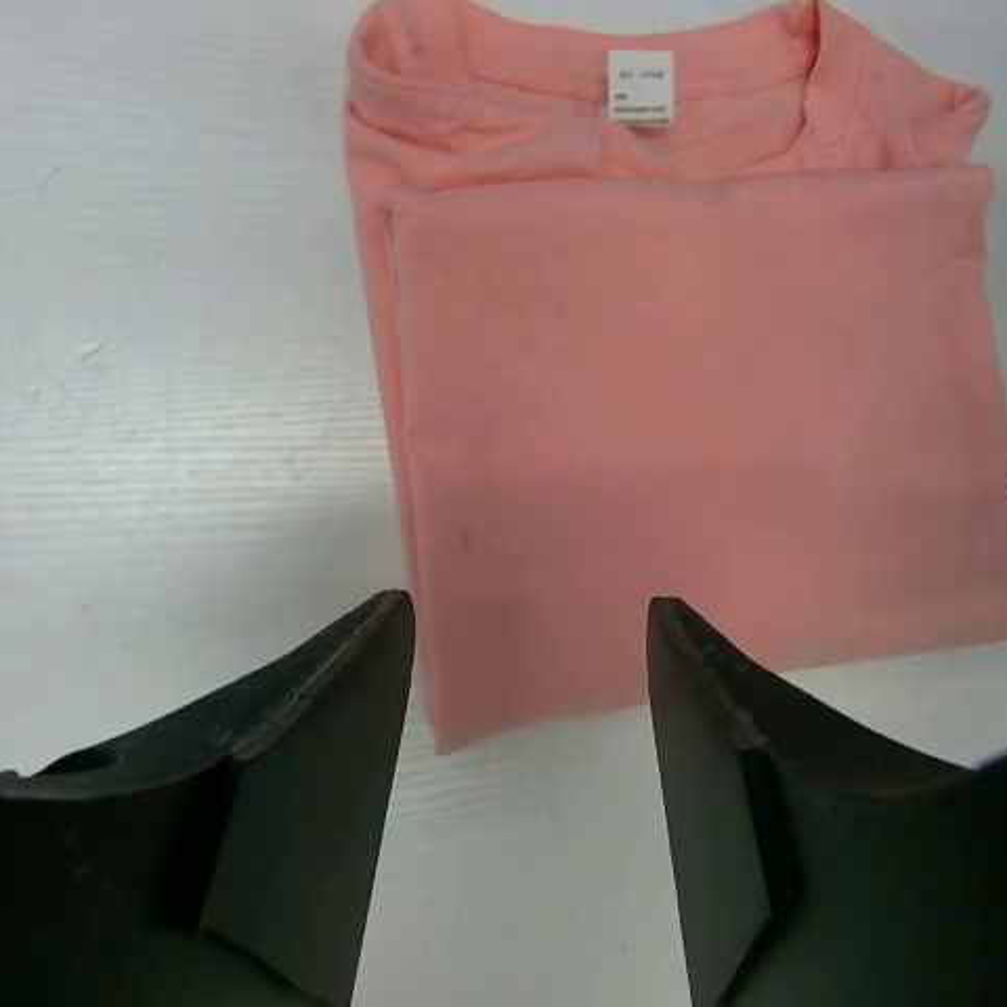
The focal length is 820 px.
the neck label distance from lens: 29 cm
